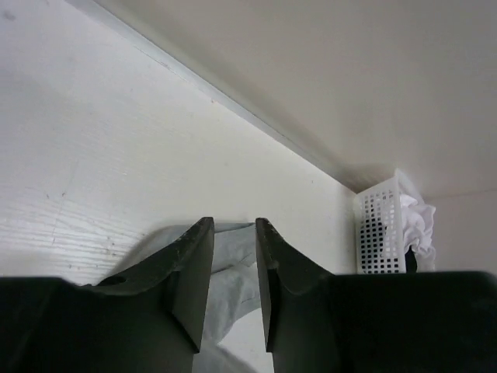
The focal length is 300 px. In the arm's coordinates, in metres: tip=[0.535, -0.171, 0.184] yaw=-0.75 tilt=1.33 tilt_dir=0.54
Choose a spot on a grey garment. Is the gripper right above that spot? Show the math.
Grey garment: at (234, 297)
Spot straight below the gripper: (90, 251)
Gap right in the image ≈ 0.173 m
Gap up in the image ≈ -0.038 m
Image right, in the arm's axes = (cos(yaw), sin(yaw)) = (cos(-0.75), sin(-0.75)) = (0.732, -0.682)
Image up, in the arm's axes = (-sin(yaw), cos(yaw)) = (0.682, 0.732)
Move = gap right × image right + gap up × image up = 0.173 × (0.732, -0.682) + (-0.038) × (0.682, 0.732) = (0.101, -0.146) m
Goal = tip + move = (0.535, -0.171) + (0.101, -0.146) = (0.636, -0.317) m
Length of the move = √(0.101² + (-0.146)²) = 0.178 m
Lined up (within 0.02 m)? 0.178 ≥ 0.02, so no
